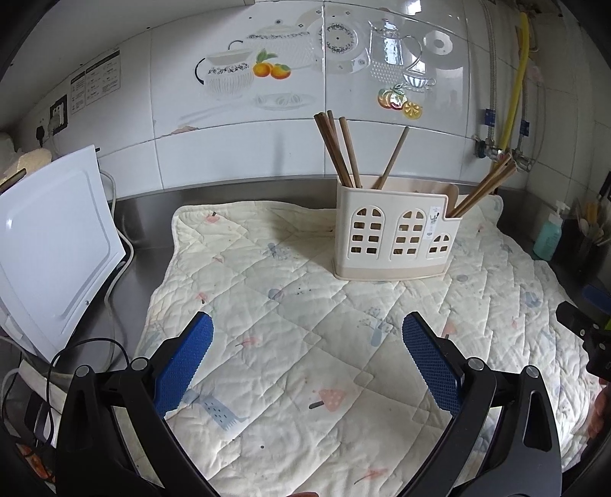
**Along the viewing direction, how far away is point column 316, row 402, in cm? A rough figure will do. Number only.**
19

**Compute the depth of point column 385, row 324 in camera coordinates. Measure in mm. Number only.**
274

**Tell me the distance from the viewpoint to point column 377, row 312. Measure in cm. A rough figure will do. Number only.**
29

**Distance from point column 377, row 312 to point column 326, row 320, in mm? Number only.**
68

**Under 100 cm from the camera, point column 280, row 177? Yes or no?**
Yes

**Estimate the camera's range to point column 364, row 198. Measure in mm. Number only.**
281

